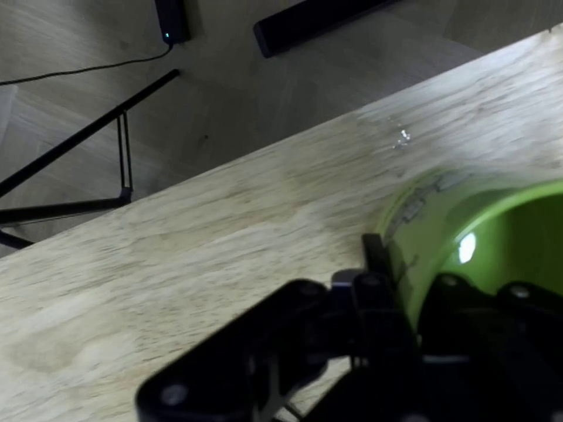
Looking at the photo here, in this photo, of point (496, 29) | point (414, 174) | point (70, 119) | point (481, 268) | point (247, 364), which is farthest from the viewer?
point (70, 119)

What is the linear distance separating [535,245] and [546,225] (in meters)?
0.010

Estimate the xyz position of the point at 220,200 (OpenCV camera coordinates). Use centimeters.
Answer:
(-3.3, -0.6, 24.0)

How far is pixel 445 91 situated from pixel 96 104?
93.0cm

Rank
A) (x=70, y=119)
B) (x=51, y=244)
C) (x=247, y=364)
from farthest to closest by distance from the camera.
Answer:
1. (x=70, y=119)
2. (x=51, y=244)
3. (x=247, y=364)

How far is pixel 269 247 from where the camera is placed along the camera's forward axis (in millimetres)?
238

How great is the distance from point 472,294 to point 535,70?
0.485 ft

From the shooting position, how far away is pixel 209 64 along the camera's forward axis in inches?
36.52

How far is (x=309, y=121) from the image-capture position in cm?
89.6

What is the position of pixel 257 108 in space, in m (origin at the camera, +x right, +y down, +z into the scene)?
(-0.050, -0.216, 0.915)

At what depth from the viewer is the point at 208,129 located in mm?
938

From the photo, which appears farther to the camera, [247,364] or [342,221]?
[342,221]

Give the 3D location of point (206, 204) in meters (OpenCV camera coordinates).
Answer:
(-0.041, -0.003, 0.242)

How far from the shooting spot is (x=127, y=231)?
0.824ft

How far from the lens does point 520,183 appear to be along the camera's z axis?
11.7cm

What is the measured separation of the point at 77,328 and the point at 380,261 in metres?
0.201

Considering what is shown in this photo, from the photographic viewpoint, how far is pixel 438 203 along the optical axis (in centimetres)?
14.3

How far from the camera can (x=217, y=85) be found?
3.043ft

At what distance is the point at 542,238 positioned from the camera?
0.180 meters

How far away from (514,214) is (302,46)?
0.783 meters

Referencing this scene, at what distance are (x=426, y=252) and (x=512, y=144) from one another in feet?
0.402

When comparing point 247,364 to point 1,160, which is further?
point 1,160
